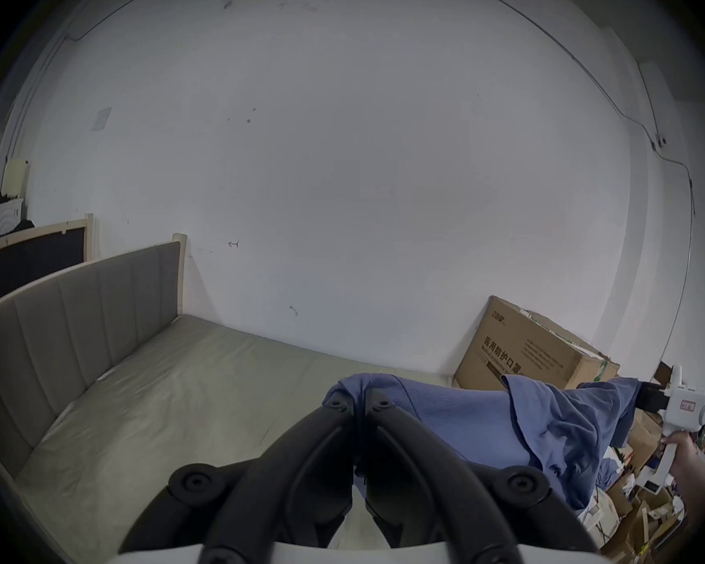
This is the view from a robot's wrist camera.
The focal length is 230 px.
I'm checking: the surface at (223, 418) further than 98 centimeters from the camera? nope
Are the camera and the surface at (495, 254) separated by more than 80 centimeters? yep
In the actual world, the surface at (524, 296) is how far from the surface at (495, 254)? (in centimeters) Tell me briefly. Around 34.4 centimeters.
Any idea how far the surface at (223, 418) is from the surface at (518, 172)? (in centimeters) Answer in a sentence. I'd say 157.5 centimeters.
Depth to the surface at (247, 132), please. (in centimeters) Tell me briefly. Approximately 79.8 centimeters.
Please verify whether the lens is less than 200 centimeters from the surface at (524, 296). yep
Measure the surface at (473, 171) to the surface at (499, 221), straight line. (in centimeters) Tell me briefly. Somewhere around 26.9 centimeters.
